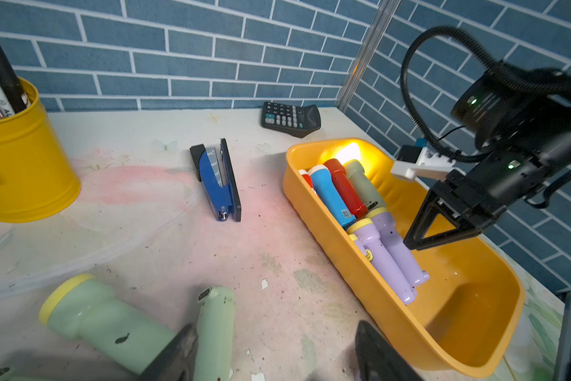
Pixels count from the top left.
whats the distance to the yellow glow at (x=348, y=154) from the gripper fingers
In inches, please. Looks like 16.2 in.
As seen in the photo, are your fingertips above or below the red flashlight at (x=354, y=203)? In the photo, the fingertips are below the red flashlight at (x=354, y=203).
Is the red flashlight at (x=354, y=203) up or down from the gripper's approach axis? You'd move down.
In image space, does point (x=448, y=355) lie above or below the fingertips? Point (x=448, y=355) appears below the fingertips in the image.
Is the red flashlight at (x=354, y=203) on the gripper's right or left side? Right, judging by the image.
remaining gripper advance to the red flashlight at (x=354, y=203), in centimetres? 25.9 cm more.
